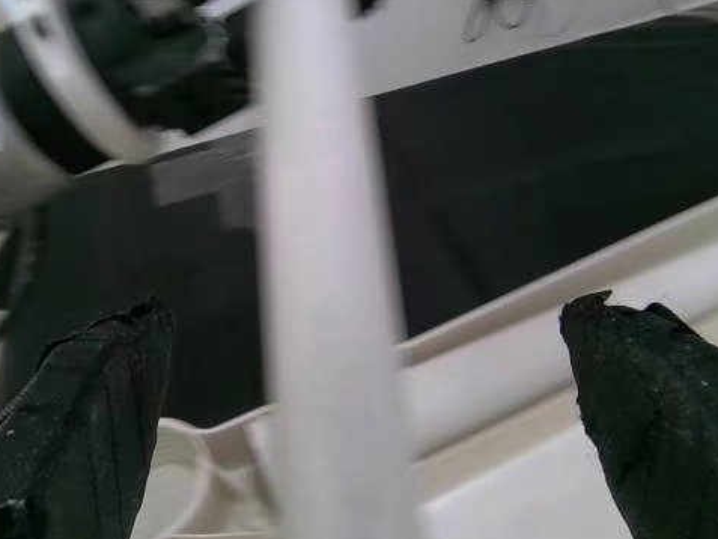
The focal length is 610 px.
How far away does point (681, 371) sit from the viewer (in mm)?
80

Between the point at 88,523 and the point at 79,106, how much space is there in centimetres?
13.8

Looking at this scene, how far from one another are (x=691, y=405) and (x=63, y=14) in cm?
17.5

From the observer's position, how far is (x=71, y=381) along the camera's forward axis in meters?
0.073

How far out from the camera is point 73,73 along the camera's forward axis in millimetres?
167

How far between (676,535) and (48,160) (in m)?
0.189

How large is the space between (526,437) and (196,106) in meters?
0.189

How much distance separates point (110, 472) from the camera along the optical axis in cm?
7.6

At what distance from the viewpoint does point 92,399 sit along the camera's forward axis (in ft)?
0.234

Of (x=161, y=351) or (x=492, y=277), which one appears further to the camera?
(x=492, y=277)

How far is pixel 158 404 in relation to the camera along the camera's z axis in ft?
0.318

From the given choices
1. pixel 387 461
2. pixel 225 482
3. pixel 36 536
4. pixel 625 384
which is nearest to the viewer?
pixel 36 536

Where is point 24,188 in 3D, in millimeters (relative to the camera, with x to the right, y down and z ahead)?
(-111, -27, 194)

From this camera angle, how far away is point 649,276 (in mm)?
323

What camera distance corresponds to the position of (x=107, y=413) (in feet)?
0.245

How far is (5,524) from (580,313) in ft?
0.280

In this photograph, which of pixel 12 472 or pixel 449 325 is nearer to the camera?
pixel 12 472

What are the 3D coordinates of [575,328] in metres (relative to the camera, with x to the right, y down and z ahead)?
(0.035, 0.010, 0.102)

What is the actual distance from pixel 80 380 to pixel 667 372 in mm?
74

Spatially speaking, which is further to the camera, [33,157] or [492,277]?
[492,277]

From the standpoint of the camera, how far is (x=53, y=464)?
6.3cm

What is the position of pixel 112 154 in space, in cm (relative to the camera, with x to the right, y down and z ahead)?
(-7.9, -3.7, 18.8)

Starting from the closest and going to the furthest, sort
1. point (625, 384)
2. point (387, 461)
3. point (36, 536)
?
point (36, 536)
point (625, 384)
point (387, 461)
